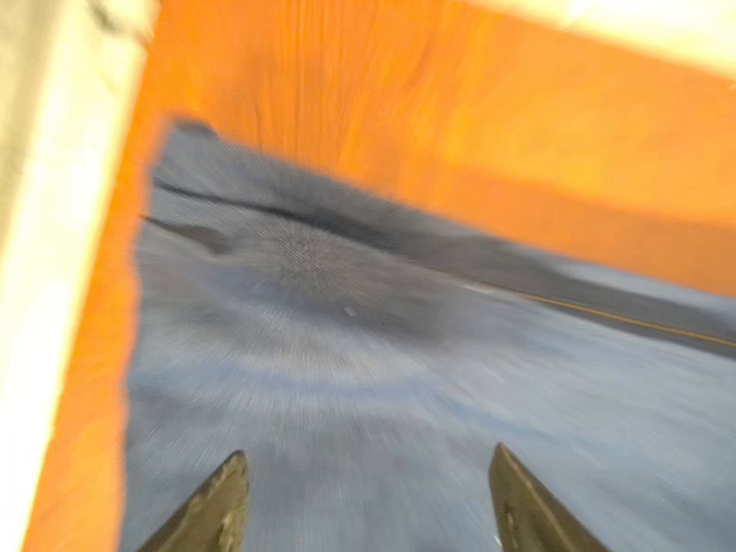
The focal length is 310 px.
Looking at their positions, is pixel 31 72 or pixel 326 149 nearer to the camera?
pixel 326 149

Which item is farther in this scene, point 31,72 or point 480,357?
point 31,72

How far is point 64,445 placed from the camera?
0.581ft

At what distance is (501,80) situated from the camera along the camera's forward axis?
17.5 cm

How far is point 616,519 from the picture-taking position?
6.27 inches

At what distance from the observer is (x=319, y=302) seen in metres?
0.173

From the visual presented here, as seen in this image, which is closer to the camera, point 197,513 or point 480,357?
point 197,513

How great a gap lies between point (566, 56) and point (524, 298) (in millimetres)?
128

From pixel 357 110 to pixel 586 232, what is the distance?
142 mm

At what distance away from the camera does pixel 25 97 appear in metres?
0.205

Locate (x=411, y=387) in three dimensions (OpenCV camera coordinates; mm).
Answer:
(24, 58, 168)

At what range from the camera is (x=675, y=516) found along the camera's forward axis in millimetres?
158

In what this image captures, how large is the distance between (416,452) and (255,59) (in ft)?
0.735

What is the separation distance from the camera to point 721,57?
170mm

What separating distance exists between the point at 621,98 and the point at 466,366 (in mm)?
163

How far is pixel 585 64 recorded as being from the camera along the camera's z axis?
17.5 cm

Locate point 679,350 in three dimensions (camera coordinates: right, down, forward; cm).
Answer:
(16.8, 3.8, 16.4)

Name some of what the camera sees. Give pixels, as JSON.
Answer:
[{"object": "denim", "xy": [366, 358]}]
